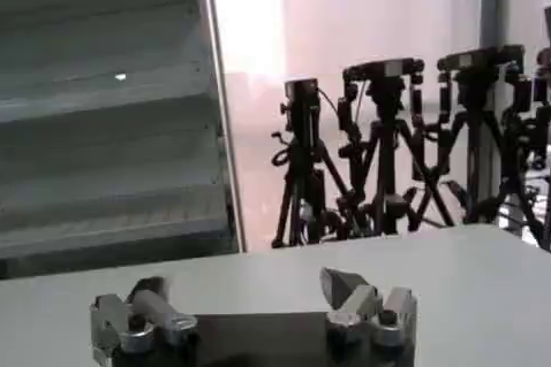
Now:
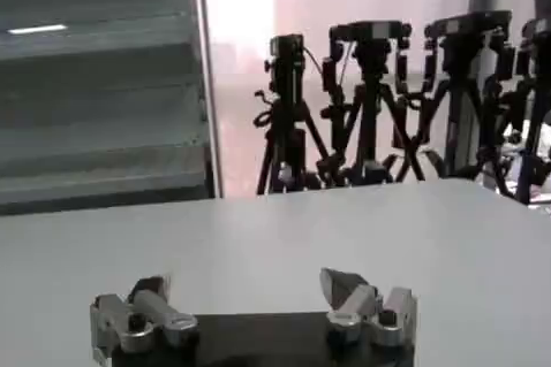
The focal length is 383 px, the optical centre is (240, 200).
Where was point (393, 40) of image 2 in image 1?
[406, 77]
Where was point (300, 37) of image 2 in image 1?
[314, 81]
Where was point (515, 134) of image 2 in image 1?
[539, 160]
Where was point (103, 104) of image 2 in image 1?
[125, 150]
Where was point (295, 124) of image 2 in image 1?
[314, 166]
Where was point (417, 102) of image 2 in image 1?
[435, 134]
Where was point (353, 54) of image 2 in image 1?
[367, 92]
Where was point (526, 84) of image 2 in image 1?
[545, 111]
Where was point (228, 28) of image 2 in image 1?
[243, 72]
